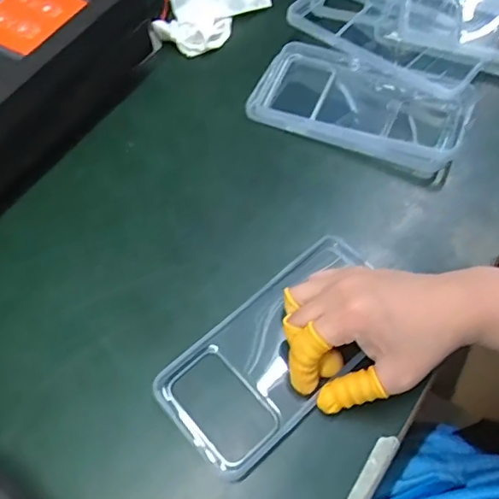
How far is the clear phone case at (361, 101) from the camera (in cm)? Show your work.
Edge pixels: (265, 71), (462, 136)
Real size: about 16.9 cm
Apparent size = sqrt((462 - 265)^2 + (136 - 71)^2) = 207 px
Focal length: about 530 px
Distance = focal length * real size / apparent size = 530 * 16.9 / 207 = 43.3 cm
